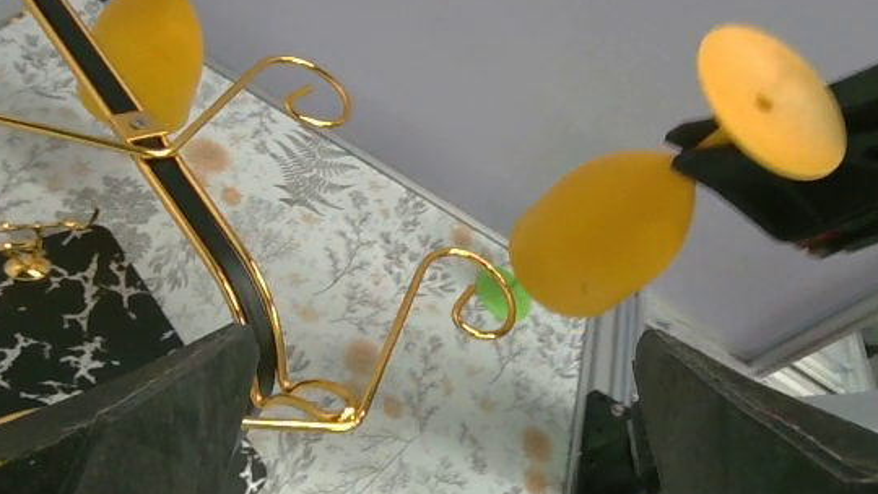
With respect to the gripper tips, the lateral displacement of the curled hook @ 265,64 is 11cm left.
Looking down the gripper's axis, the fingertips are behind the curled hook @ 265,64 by 25cm.
